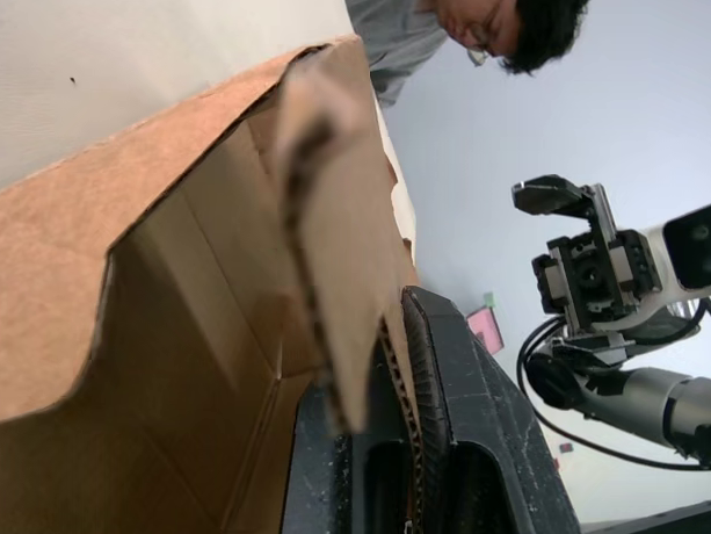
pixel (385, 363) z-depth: 67 mm.
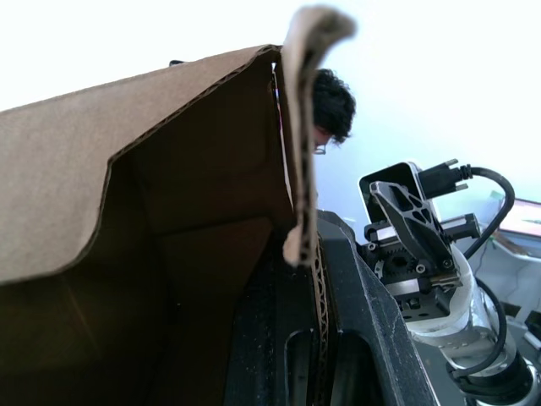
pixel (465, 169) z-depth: 214 mm.
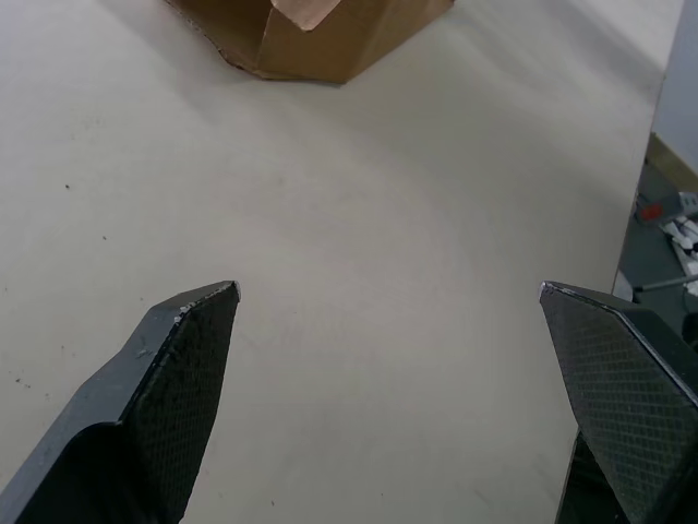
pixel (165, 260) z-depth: 114 mm.
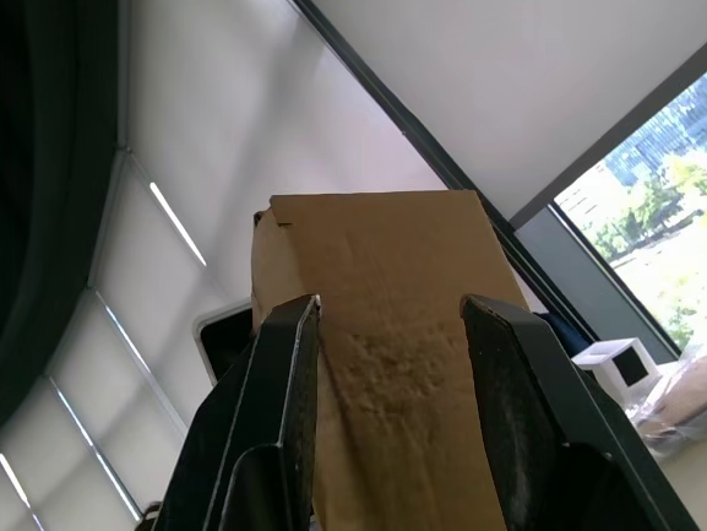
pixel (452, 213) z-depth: 126 mm.
